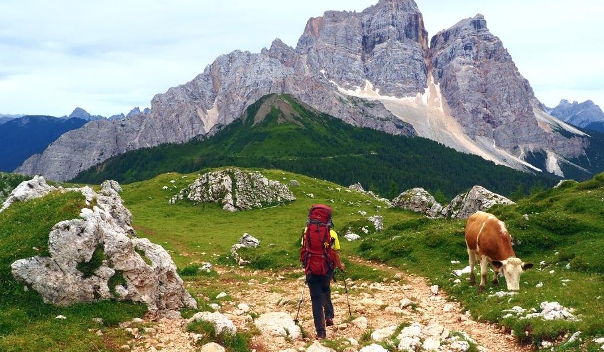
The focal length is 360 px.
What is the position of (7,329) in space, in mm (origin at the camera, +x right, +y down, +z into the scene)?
(-9466, 4956, 11862)

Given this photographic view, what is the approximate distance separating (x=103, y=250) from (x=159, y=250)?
2839 mm

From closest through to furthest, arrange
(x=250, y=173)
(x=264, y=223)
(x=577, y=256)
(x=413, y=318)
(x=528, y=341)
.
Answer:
1. (x=528, y=341)
2. (x=413, y=318)
3. (x=577, y=256)
4. (x=264, y=223)
5. (x=250, y=173)

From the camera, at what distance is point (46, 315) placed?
42.6 ft

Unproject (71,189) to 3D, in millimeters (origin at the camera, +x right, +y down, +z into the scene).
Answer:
(-12211, 709, 19298)

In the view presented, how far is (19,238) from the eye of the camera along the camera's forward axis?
14687 mm

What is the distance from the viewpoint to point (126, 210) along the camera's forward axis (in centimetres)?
3940

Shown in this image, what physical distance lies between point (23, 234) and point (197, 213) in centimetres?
4991

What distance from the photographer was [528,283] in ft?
59.9

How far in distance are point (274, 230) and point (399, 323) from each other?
123ft

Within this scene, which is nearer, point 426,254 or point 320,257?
point 320,257

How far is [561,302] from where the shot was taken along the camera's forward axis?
1445 cm

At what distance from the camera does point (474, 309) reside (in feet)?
53.8

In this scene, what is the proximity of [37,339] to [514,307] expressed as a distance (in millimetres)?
17549

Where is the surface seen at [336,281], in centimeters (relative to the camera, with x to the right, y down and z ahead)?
(231, 701, 2373)

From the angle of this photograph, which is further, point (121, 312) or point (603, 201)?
point (603, 201)

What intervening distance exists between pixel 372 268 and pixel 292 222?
33576 millimetres

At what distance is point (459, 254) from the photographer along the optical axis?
2630 cm

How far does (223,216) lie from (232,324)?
5042 centimetres

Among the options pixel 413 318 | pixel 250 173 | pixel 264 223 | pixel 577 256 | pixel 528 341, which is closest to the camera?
pixel 528 341

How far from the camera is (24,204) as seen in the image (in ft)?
59.4

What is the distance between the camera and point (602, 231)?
2484cm

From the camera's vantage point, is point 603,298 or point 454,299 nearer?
point 603,298
